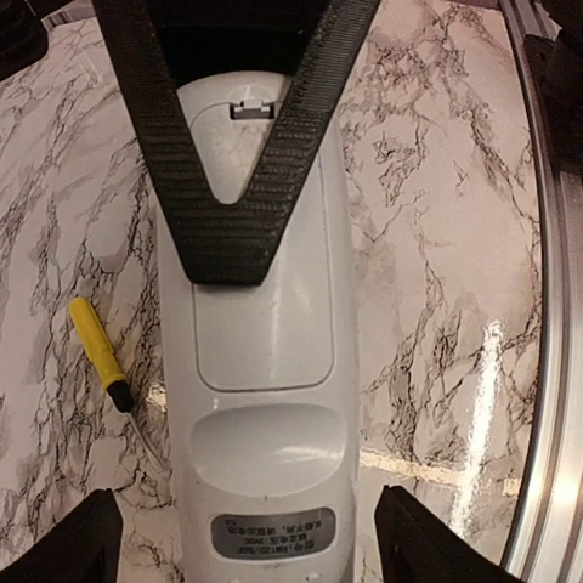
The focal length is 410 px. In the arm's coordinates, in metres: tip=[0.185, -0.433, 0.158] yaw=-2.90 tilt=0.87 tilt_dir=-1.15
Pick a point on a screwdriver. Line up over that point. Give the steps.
Screwdriver: at (98, 351)
Where the gripper would land: (247, 512)
Error right in the image ≈ -0.133 m
Error up in the image ≈ 0.094 m
Image right, in the arm's axes = (cos(yaw), sin(yaw)) = (cos(-2.90), sin(-2.90)) = (-0.971, -0.239)
Image up, in the arm's axes = (-sin(yaw), cos(yaw)) = (0.239, -0.971)
Move = error right · image right + error up · image up = -0.133 · (-0.971, -0.239) + 0.094 · (0.239, -0.971) = (0.152, -0.059) m
Goal = tip + move = (0.185, -0.433) + (0.152, -0.059) = (0.337, -0.492) m
Distance to move = √(0.152² + (-0.059)²) = 0.163 m
Lined up before moving (within 0.02 m)? 0.163 ≥ 0.02, so no
